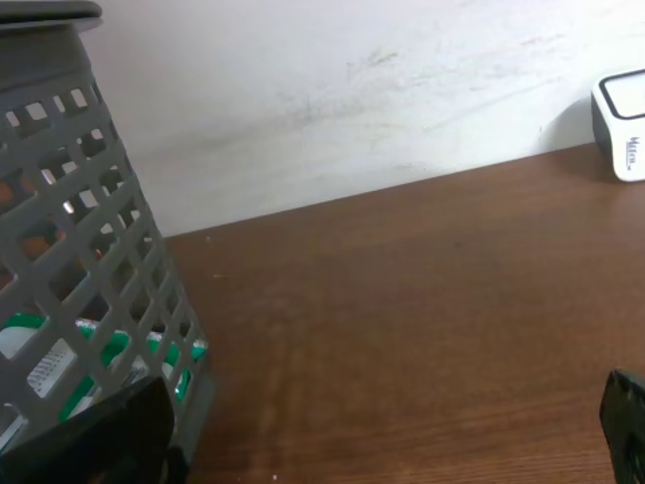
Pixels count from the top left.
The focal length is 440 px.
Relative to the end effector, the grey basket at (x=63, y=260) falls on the left.
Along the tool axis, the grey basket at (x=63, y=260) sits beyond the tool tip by 11.5 cm.
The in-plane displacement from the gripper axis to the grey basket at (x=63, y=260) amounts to 15.9 cm left and 2.8 cm down.
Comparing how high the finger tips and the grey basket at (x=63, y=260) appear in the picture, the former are lower.
